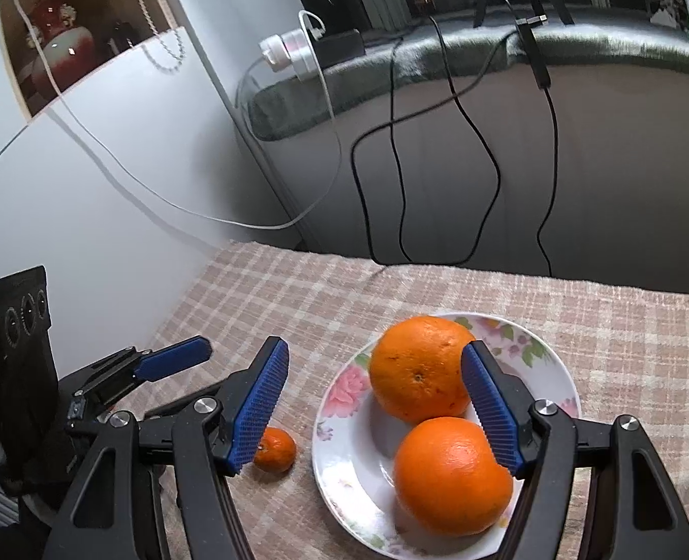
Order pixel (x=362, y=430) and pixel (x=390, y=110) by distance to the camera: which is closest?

From the camera's viewpoint, the closer of pixel (x=362, y=430) and pixel (x=390, y=110) is pixel (x=362, y=430).

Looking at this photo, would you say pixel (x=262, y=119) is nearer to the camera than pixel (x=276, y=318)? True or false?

False.

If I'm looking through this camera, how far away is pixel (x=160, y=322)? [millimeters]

The distance from the camera to pixel (x=160, y=322) comes out to 453 millimetres.

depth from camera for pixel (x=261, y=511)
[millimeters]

By my estimate, pixel (x=261, y=511) is 200 millimetres from the camera.

